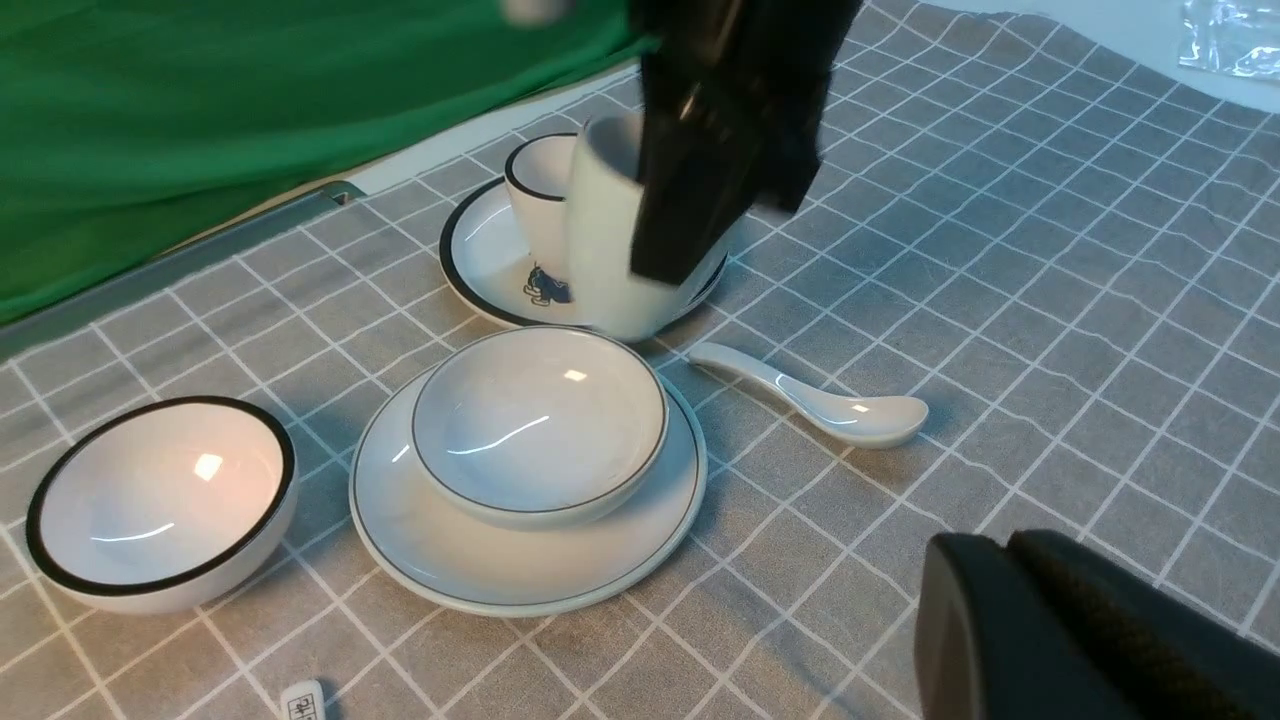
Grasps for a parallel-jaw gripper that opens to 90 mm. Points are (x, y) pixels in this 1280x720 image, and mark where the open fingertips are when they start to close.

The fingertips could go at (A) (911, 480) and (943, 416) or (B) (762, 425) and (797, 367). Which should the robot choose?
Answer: B

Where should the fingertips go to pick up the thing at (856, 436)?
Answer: [[781, 429], [808, 379]]

